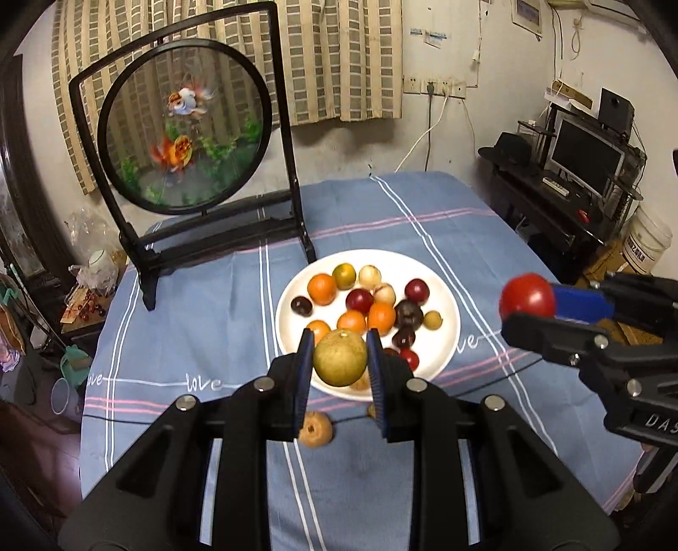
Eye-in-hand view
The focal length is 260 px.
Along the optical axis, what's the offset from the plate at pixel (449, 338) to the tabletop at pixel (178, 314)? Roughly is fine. 0.07 m.
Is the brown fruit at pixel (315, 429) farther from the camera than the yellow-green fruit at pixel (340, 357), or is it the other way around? The brown fruit.
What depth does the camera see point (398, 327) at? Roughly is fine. 0.35 m.
